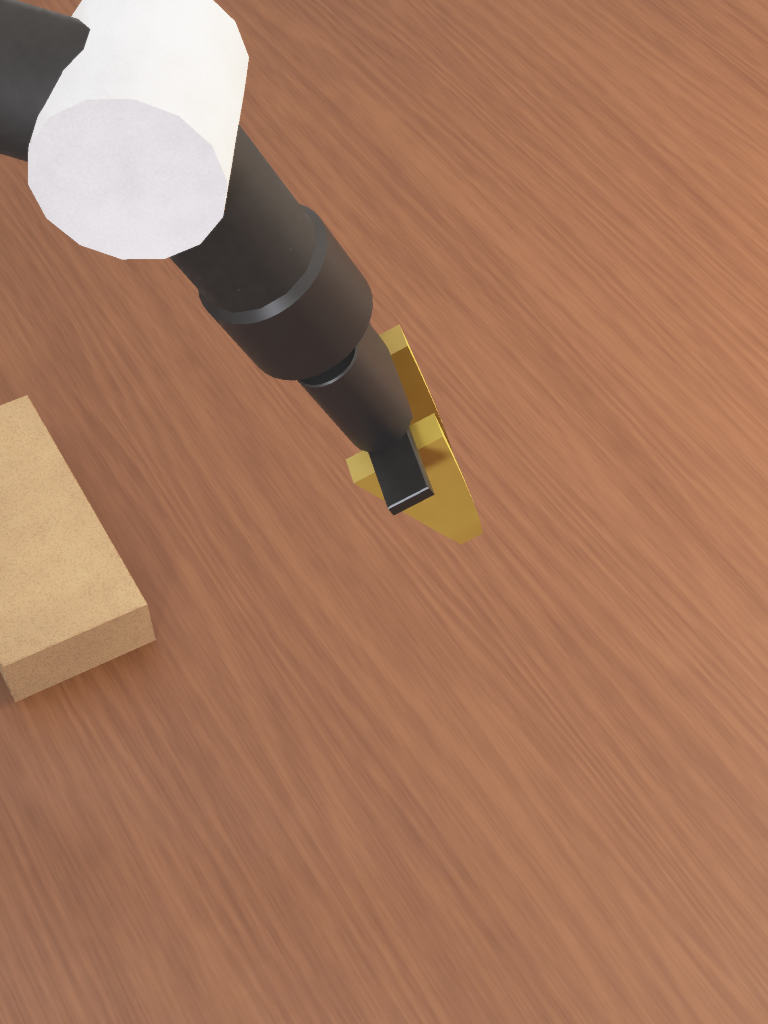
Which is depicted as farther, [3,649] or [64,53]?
[3,649]

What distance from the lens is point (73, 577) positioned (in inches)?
36.52

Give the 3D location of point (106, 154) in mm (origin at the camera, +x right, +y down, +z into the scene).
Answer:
(-76, -97, 432)

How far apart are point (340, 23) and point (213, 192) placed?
984mm

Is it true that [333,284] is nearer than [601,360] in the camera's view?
Yes

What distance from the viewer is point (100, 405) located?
1.071 meters

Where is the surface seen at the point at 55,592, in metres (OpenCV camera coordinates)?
(-0.191, 0.047, 0.921)

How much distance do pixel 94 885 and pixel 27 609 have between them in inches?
6.64

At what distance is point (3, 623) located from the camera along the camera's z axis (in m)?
0.907

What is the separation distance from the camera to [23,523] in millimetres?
956

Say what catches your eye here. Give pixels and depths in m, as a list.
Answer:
- box [56,567]: 0.933 m

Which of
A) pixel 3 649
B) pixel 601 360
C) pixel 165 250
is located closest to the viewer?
pixel 165 250

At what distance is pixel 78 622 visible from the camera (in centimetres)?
90.6

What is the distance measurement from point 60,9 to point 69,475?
597 mm

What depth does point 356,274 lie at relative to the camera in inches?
20.76

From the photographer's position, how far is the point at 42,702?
36.01 inches

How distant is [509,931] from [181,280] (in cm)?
55.5

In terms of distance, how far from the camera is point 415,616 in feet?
3.105
